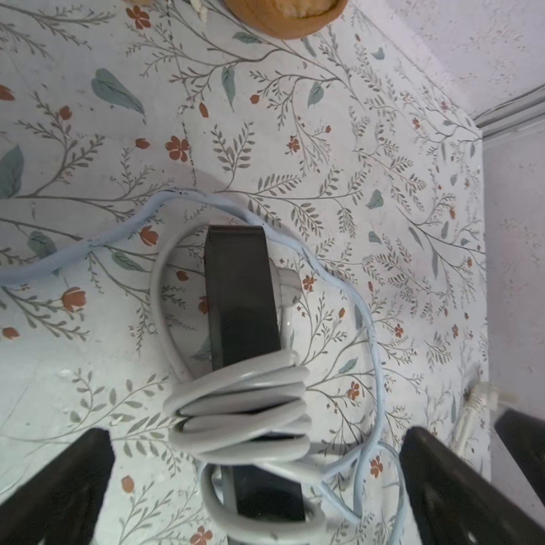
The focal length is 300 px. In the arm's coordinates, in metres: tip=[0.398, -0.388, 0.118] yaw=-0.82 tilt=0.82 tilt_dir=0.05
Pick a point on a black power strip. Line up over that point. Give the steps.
Black power strip: pixel (264, 496)
Going straight down, the gripper lands at: (209, 409)
Offset right in the picture ≈ 0.022 m
Offset up in the picture ≈ -0.035 m
Picture right, in the arm's axes = (cos(yaw), sin(yaw)) = (cos(-0.82), sin(-0.82)) = (0.682, -0.731)
Picture up, in the arm's axes = (-sin(yaw), cos(yaw)) = (0.731, 0.682)
Move = offset right × picture right + offset up × picture up = 0.022 × (0.682, -0.731) + (-0.035) × (0.731, 0.682) = (-0.011, -0.040) m
Goal = tip + move = (0.398, -0.388) + (-0.011, -0.040) = (0.387, -0.428) m
Distance to move = √((-0.011)² + (-0.040)²) = 0.041 m
Lined up before the move (within 0.02 m)? 0.041 ≥ 0.02, so no
